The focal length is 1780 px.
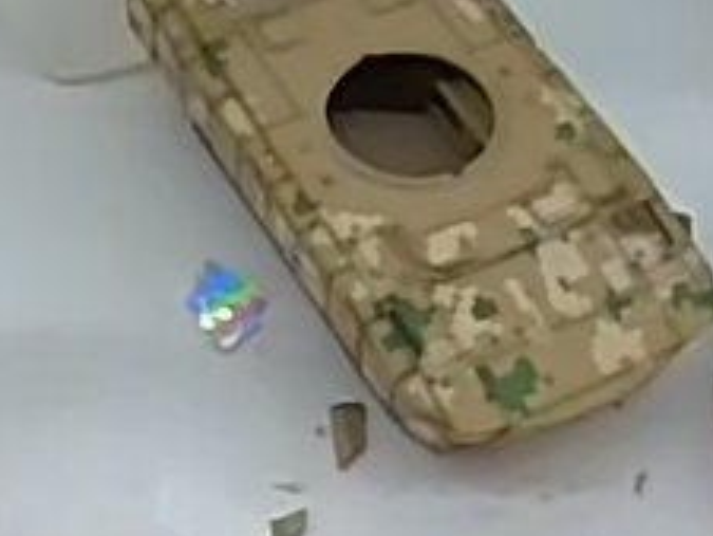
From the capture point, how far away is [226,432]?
257 millimetres

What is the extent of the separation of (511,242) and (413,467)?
0.035 metres

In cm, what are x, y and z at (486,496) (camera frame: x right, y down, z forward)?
(1.9, 3.2, 25.2)

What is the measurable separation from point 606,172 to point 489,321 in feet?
0.103

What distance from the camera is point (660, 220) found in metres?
0.254

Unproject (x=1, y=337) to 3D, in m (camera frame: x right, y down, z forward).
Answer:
(-0.053, 0.010, 0.265)

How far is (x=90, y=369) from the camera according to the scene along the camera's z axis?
0.264m

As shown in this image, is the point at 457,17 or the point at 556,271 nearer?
the point at 556,271

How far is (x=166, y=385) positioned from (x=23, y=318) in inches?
0.97

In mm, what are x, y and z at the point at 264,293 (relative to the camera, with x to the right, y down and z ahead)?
(-14, 4, 272)

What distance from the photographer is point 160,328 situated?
0.884ft

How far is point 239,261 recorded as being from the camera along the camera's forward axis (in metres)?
0.277

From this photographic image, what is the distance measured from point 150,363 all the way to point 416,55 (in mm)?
61

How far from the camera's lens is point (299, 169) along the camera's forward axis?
255 mm

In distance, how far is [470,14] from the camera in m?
0.276

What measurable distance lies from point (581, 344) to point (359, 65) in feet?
0.188

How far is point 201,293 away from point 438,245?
1.69 inches

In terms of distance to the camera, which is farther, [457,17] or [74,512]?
[457,17]

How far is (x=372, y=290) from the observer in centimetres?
24.3

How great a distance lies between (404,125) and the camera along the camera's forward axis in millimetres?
280
